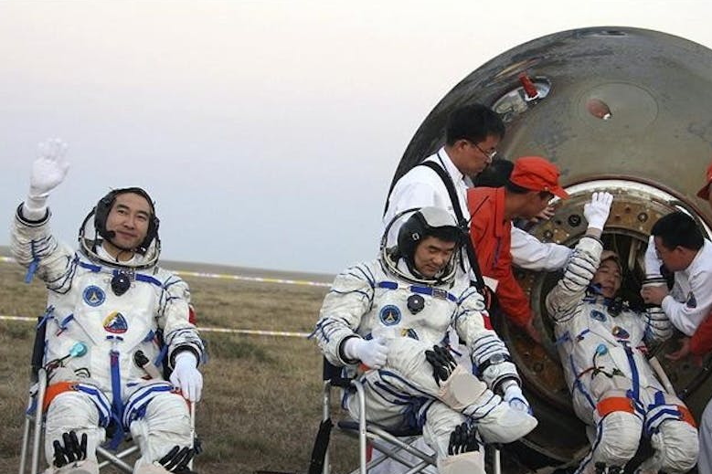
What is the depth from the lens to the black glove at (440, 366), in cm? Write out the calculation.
Edges: (433, 346), (447, 379)
Physical size across the line of sight: about 16.7 cm
Size in the image = sqrt((447 - 433)^2 + (379 - 346)^2) = 36 px
Focal length: about 1180 px
Depth = focal length * physical size / size in the image = 1180 * 16.7 / 36 = 547.4 cm
